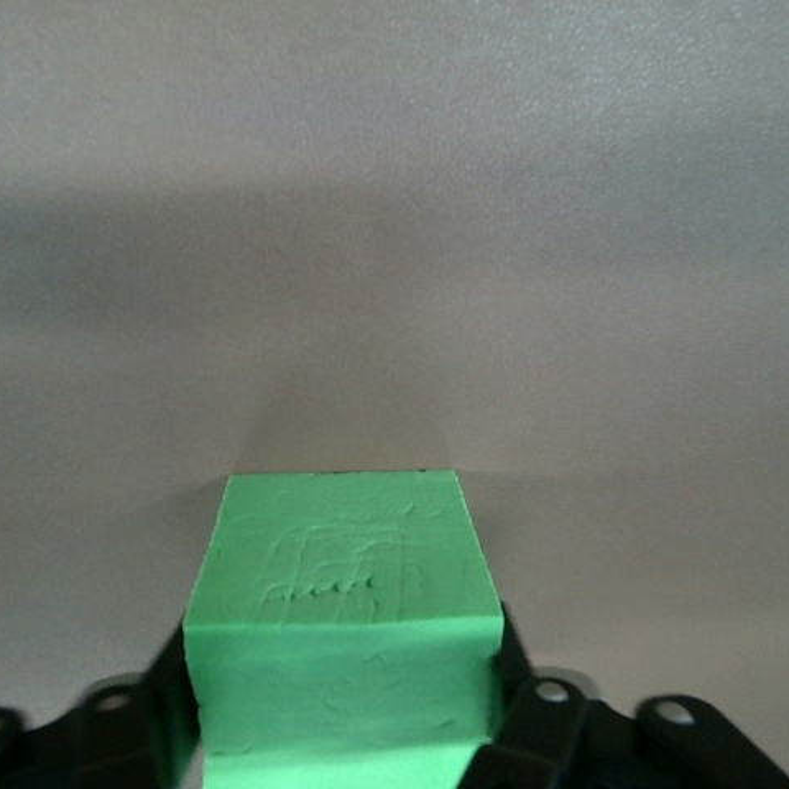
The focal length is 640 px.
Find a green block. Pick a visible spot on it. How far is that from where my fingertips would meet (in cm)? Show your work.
Where the fingertips would meet: at (348, 628), depth ~ 16.4 cm
Green block: at (344, 617), depth ~ 12.1 cm
Forward = object depth - fingertip depth = 12.1 - 16.4 = -4.3 cm
Right of the fingertips ~ 0.2 cm
Down from the fingertips ~ -1.8 cm
Straight-line distance = sqrt(forward**2 + right**2 + down**2) = sqrt((-4.3)**2 + 0.2**2 + (-1.8)**2) = 4.7 cm
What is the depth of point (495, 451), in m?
0.174
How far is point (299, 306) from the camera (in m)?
0.155
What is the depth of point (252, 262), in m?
0.151
